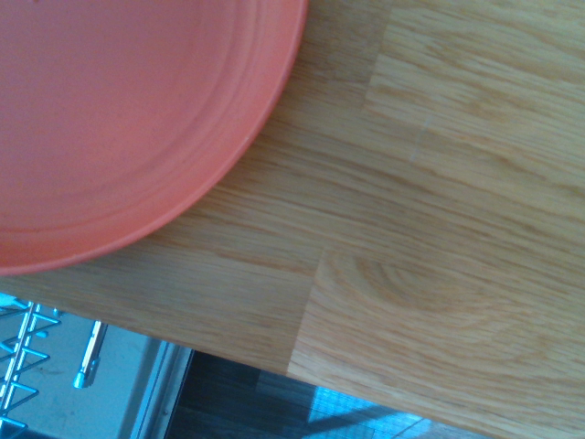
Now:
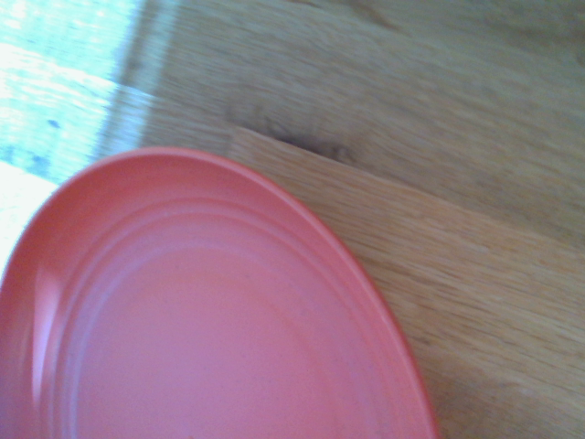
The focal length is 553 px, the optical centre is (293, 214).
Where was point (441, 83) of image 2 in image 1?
out of view
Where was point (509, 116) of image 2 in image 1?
out of view
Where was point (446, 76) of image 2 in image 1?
out of view
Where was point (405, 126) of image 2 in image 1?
out of view
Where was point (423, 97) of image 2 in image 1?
out of view
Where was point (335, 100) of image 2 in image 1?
out of view
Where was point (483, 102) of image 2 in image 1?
out of view
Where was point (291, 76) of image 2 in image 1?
out of view
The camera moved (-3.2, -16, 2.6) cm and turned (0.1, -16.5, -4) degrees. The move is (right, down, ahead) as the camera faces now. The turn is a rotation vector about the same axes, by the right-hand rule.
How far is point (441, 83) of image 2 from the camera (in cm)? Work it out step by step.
Match in image 1: out of view, so can't triangulate
Estimated depth ≈ 18.6 cm
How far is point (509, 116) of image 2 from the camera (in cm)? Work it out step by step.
Match in image 1: out of view, so can't triangulate
Estimated depth ≈ 18.0 cm
